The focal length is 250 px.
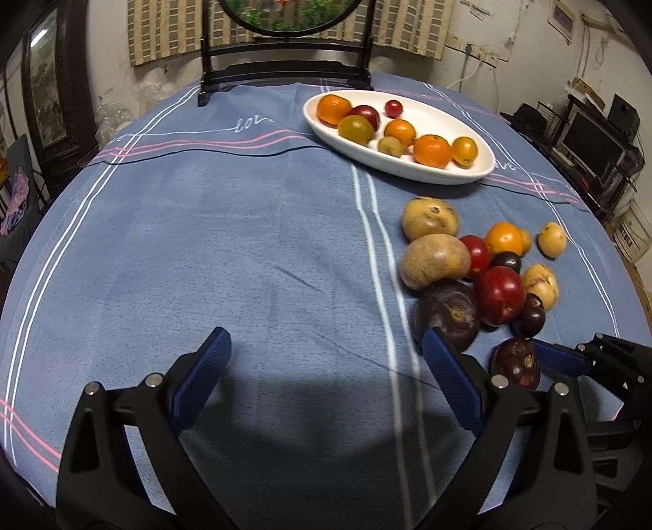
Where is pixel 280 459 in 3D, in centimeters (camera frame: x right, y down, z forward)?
(-2.1, 9.6, 9.0)

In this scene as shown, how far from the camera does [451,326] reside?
0.12 metres

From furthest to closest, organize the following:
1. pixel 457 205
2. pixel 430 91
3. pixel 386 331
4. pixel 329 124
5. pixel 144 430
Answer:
pixel 430 91, pixel 329 124, pixel 457 205, pixel 386 331, pixel 144 430

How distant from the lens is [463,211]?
21.9 centimetres

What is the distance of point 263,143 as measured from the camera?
10.10 inches

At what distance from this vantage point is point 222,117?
31.5cm

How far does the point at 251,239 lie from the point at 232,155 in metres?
0.13

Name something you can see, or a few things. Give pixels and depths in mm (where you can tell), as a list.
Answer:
- round screen (285, 61): 405 mm
- dark red water chestnut (516, 363)
- white oval plate (481, 173): 210 mm
- blue striped tablecloth (245, 245): 169 mm

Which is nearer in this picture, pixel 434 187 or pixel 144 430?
pixel 144 430

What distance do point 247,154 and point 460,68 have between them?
1.29m

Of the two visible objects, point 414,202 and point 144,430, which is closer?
point 144,430

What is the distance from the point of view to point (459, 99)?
1.655 ft

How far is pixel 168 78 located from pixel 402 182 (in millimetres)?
1298

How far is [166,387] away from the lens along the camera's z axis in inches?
2.48

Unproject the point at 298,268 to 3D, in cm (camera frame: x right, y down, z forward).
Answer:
(-1.8, 0.7, 16.0)

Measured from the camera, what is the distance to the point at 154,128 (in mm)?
282

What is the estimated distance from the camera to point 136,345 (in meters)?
0.11

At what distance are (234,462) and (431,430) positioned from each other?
102 mm
